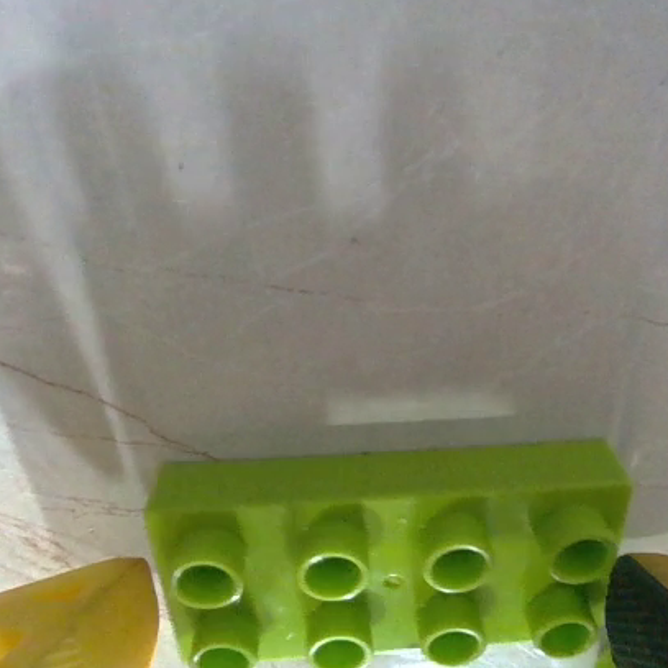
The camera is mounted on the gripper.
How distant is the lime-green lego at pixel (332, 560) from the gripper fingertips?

0.011 metres

